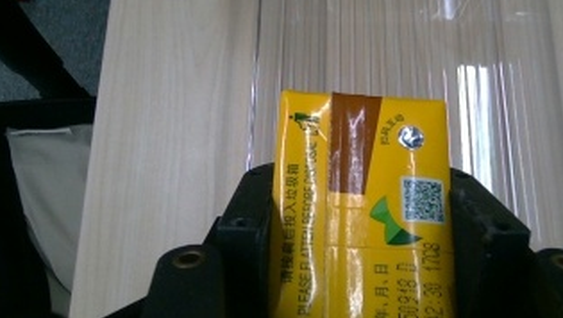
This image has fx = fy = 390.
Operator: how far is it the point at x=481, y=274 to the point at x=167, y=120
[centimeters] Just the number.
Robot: 23.4
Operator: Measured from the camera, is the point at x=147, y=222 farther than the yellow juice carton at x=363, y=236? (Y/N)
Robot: Y
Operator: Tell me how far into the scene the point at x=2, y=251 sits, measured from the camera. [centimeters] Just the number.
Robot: 32.7
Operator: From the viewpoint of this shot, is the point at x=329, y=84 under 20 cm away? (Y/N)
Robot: N
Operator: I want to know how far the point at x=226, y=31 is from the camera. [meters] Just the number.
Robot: 0.278
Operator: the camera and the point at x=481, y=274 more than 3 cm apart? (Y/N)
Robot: Y
